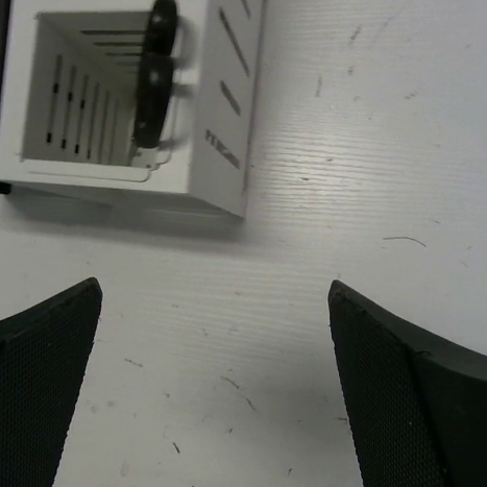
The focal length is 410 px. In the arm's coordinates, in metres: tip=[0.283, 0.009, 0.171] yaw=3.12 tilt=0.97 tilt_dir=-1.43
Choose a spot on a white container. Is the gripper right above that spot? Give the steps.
White container: at (74, 38)
Where the gripper would land: (271, 278)
Error right in the image: about -0.093 m
Error up in the image: about 0.133 m
Image right, in the arm's axes = (cos(yaw), sin(yaw)) = (cos(3.12), sin(3.12)) = (-1.000, 0.022)
Image up, in the arm's axes = (-sin(yaw), cos(yaw)) = (-0.022, -1.000)
Move = error right * image right + error up * image up = -0.093 * (-1.000, 0.022) + 0.133 * (-0.022, -1.000) = (0.090, -0.135) m
New position = tip + move = (0.283, 0.009) + (0.090, -0.135) = (0.373, -0.126) m
Distance to move = sqrt(0.090^2 + (-0.135)^2) = 0.162 m
Lined up (within 0.02 m)? 0.162 >= 0.02, so no
